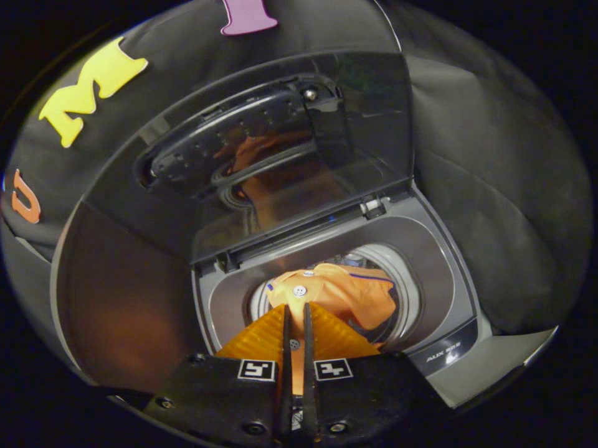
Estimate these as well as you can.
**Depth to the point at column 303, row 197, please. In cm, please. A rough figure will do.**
approx. 22 cm

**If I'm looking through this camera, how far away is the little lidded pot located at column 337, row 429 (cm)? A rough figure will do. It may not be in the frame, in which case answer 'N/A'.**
N/A

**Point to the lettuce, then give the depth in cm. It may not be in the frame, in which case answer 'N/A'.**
N/A

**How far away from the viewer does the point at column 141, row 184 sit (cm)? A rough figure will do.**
approx. 15 cm

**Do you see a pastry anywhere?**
no

